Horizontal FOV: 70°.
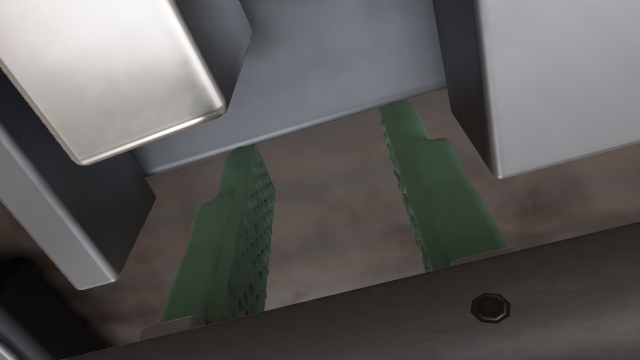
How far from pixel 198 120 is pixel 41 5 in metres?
0.04

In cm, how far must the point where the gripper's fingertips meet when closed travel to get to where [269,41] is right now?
6.7

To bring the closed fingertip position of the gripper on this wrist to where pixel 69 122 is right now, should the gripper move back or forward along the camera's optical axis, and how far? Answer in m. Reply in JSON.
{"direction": "back", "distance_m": 0.029}

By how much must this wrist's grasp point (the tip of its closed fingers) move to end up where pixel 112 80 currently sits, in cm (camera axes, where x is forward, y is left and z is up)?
(-3.5, 5.5, 1.6)

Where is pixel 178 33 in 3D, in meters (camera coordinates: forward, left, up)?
(0.112, 0.035, 0.036)

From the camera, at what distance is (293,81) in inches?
7.98

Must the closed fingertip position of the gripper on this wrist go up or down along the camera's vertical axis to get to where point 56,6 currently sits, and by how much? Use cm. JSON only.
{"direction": "up", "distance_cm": 3.1}

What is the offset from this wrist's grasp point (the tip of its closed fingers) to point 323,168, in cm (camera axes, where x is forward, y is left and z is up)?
(11.0, -0.1, -0.3)

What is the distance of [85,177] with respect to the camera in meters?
0.18

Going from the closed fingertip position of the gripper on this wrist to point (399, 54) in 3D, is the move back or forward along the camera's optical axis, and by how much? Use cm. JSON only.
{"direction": "forward", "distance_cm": 4.5}

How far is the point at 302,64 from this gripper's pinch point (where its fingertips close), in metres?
0.06

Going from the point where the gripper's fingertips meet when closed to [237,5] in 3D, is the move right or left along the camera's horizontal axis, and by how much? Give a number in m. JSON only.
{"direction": "left", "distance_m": 0.033}

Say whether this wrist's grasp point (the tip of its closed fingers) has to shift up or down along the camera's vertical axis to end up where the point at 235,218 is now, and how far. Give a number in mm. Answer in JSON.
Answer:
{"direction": "down", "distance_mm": 20}

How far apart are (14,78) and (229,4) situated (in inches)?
2.93

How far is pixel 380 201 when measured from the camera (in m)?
0.28

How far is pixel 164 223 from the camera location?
0.921 ft

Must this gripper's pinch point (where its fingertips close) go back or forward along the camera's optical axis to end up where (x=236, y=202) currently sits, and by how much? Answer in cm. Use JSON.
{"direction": "back", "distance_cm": 3.0}

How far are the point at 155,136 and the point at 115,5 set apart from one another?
35mm

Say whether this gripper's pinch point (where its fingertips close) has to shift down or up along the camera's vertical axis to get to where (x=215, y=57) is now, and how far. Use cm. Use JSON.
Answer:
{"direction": "up", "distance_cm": 2.4}

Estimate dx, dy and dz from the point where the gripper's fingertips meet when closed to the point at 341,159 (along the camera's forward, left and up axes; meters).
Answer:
(0.107, -0.011, 0.002)
